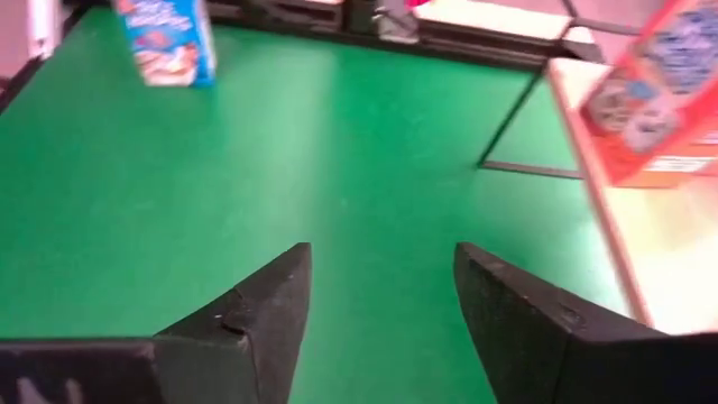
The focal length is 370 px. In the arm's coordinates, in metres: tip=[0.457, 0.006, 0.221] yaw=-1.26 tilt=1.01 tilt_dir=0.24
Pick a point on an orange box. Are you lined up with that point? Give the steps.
Orange box: pixel (649, 108)
Spot straight below the gripper: (339, 394)
Error right in the picture ≈ 0.159 m
Error up in the picture ≈ 0.117 m
Picture right, in the arm's axes = (cos(yaw), sin(yaw)) = (cos(-1.26), sin(-1.26)) = (0.306, -0.952)
Picture up, in the arm's axes = (-sin(yaw), cos(yaw)) = (0.952, 0.306)
Move = error right × picture right + error up × picture up = 0.159 × (0.306, -0.952) + 0.117 × (0.952, 0.306) = (0.160, -0.116) m
Goal = tip + move = (0.457, 0.006) + (0.160, -0.116) = (0.617, -0.110) m
Distance to move = √(0.160² + (-0.116)²) = 0.198 m
Lined up (within 0.02 m)? 0.198 ≥ 0.02, so no
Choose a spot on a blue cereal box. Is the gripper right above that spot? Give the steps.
Blue cereal box: pixel (165, 23)
Spot straight below the gripper: (339, 394)
Error right in the picture ≈ -0.194 m
Error up in the picture ≈ 0.313 m
Picture right, in the arm's axes = (cos(yaw), sin(yaw)) = (cos(-1.26), sin(-1.26)) = (0.306, -0.952)
Picture up, in the arm's axes = (-sin(yaw), cos(yaw)) = (0.952, 0.306)
Move = error right × picture right + error up × picture up = -0.194 × (0.306, -0.952) + 0.313 × (0.952, 0.306) = (0.239, 0.280) m
Goal = tip + move = (0.457, 0.006) + (0.239, 0.280) = (0.696, 0.286) m
Distance to move = √(0.239² + 0.280²) = 0.368 m
Lined up (within 0.02 m)? 0.368 ≥ 0.02, so no
